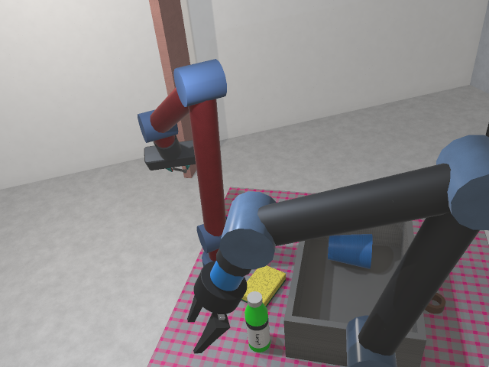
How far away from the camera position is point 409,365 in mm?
830

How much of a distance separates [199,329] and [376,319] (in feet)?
1.524

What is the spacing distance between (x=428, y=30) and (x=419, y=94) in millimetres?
520

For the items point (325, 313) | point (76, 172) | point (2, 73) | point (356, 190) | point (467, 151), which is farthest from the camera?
point (76, 172)

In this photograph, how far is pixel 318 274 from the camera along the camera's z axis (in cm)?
108.6

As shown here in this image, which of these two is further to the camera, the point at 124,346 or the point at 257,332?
the point at 124,346

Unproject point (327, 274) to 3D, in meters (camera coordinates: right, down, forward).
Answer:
(0.208, 0.227, 1.084)

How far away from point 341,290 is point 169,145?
55.4cm

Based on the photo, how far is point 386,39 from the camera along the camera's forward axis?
320.5cm

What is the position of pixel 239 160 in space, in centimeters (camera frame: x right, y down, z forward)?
(-3.4, -15.5, 298.0)

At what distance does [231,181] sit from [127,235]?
0.740 metres

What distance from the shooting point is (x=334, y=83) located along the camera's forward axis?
10.744 feet

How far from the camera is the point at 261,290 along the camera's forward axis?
40.55 inches

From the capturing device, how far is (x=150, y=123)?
1002 mm

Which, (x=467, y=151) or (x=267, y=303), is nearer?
(x=467, y=151)

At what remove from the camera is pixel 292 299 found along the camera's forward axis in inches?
34.70

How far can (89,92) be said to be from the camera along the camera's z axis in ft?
9.105

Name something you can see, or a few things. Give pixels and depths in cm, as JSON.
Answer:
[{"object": "cup", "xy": [351, 249], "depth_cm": 105.1}, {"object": "bottle", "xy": [257, 323], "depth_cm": 86.7}]
